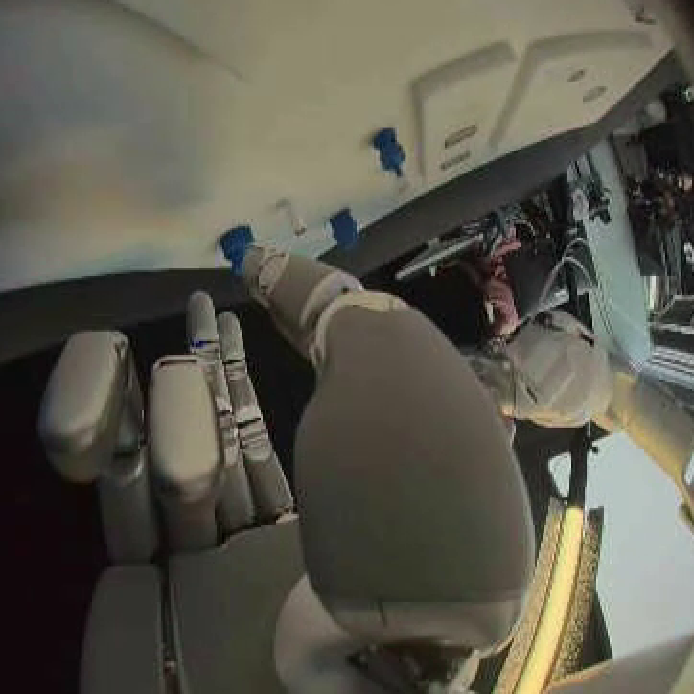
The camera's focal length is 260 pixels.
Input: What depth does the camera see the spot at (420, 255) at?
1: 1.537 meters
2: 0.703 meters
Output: 1
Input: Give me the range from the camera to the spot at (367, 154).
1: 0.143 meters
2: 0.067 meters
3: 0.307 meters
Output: 1
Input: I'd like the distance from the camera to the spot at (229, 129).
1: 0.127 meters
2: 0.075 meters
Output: 2
